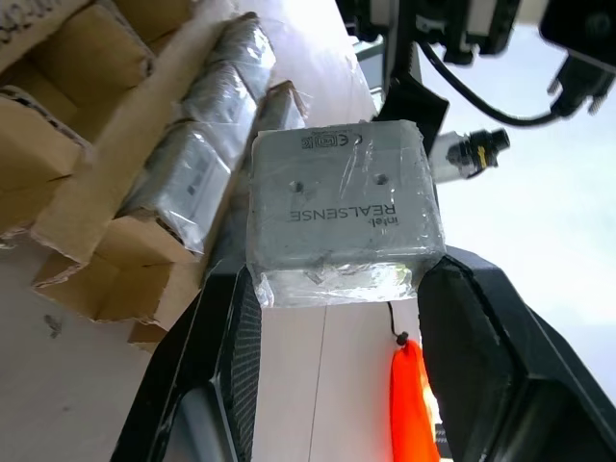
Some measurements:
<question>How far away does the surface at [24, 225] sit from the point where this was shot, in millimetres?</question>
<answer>101 millimetres</answer>
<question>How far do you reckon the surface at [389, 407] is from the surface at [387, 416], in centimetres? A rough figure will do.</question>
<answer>1 centimetre</answer>
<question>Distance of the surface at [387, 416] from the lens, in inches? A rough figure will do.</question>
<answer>16 inches</answer>
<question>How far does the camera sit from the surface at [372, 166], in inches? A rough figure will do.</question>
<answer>4 inches</answer>
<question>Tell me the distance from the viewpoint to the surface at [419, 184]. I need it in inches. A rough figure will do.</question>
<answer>4 inches</answer>
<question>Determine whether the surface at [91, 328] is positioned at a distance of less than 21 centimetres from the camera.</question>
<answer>yes</answer>
